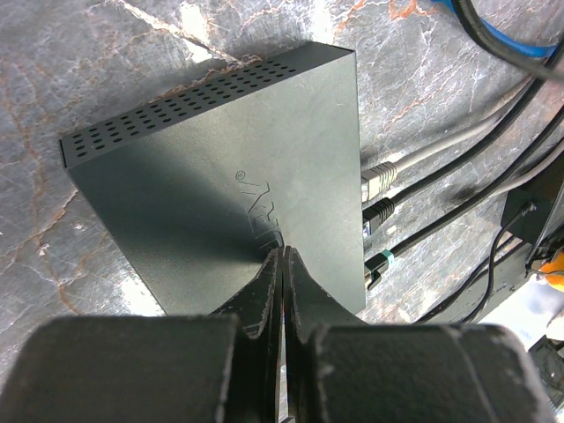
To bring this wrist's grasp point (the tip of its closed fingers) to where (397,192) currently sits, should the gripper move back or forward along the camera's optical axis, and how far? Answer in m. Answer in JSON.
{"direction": "forward", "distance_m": 0.074}

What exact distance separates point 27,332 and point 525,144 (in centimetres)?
35.5

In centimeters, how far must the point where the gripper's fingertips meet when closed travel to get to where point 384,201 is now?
8.2

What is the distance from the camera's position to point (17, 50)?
92mm

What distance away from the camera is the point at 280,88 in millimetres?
110

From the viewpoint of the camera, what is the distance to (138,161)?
0.318 feet

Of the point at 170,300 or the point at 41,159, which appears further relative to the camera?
the point at 170,300

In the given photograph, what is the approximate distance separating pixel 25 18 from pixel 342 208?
12.5 centimetres

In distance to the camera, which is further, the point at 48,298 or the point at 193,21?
the point at 48,298

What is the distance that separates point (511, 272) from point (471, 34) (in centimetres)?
37.4

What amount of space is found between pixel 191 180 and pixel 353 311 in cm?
14.1

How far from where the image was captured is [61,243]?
4.89 inches

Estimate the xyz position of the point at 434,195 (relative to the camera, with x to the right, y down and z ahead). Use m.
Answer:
(0.106, -0.013, 0.249)

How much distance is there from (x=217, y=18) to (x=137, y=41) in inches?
1.08

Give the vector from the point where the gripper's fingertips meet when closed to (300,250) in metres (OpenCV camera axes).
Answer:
(0.008, -0.002, 0.007)

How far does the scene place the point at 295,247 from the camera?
15.3cm

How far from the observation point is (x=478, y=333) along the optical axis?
0.033 m

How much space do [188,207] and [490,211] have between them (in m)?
0.299

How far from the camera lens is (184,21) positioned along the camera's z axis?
110 millimetres

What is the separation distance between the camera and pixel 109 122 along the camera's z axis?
4.29 inches

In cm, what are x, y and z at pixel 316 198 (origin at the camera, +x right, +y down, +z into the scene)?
(1.2, -0.6, 14.5)

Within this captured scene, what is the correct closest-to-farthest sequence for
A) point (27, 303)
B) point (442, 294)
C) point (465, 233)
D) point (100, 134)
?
1. point (100, 134)
2. point (27, 303)
3. point (465, 233)
4. point (442, 294)

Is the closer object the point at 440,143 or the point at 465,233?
the point at 440,143

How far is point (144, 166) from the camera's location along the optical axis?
0.099 metres

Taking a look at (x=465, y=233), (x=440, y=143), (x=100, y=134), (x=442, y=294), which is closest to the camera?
(x=100, y=134)

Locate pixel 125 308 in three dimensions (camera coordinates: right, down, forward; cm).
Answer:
(-7.2, 4.3, 15.4)

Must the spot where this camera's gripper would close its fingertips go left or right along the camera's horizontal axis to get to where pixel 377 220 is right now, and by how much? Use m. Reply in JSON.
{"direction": "right", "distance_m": 0.053}
